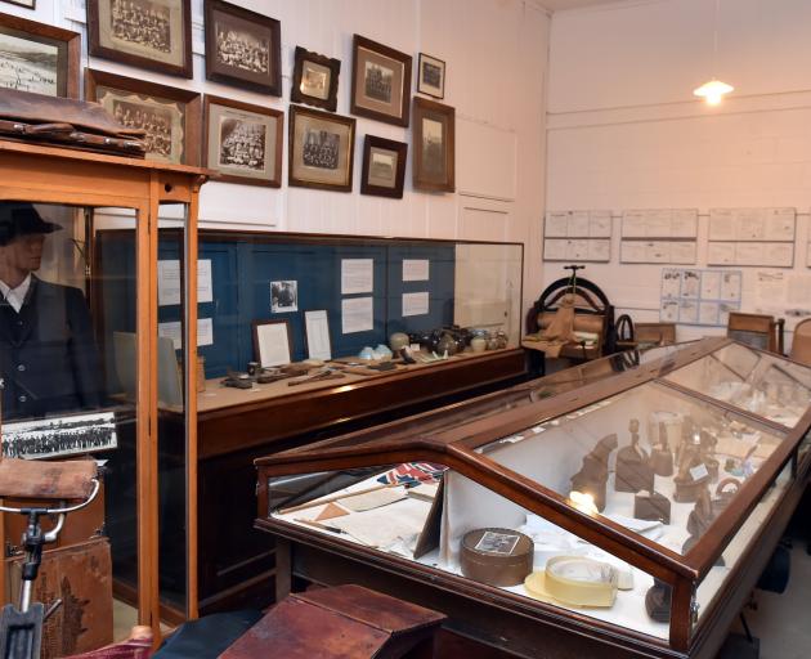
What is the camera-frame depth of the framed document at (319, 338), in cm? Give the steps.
Edges: (316, 310), (320, 360)
True size across the view ≈ 31.3 cm
Apparent size = √((320 - 316)² + (360 - 310)²) = 50 px
Focal length ≈ 770 px
Depth = focal length · true size / apparent size = 770 · 31.3 / 50 = 482.0 cm
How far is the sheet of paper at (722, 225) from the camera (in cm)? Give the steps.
Edges: (720, 208), (720, 241)
True size across the view ≈ 30.2 cm
Apparent size = 241 - 208 = 33 px
Depth = focal length · true size / apparent size = 770 · 30.2 / 33 = 704.7 cm
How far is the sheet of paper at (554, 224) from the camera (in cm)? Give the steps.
Edges: (555, 211), (555, 238)
True size across the view ≈ 27.8 cm
Apparent size = 238 - 211 = 27 px
Depth = focal length · true size / apparent size = 770 · 27.8 / 27 = 792.8 cm
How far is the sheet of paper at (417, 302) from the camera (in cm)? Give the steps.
Edges: (402, 304), (429, 304)
True size across the view ≈ 19.2 cm
Apparent size = 429 - 402 = 27 px
Depth = focal length · true size / apparent size = 770 · 19.2 / 27 = 547.6 cm
